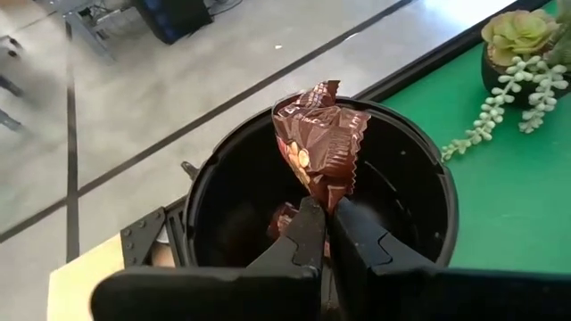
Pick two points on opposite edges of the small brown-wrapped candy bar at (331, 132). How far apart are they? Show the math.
Physical size: about 3.1 cm
Edge pixels: (292, 169), (355, 111)
Size in the image = sqrt((355 - 292)^2 + (169 - 111)^2) = 86 px
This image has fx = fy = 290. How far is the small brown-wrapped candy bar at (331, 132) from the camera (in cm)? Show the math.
Depth = focal length * physical size / size in the image = 290 * 3.1 / 86 = 10.5 cm
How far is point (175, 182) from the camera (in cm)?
155.6
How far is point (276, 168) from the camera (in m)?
0.271
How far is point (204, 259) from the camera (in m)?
0.204
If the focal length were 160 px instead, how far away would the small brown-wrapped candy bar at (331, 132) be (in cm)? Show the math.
Depth = focal length * physical size / size in the image = 160 * 3.1 / 86 = 5.8 cm
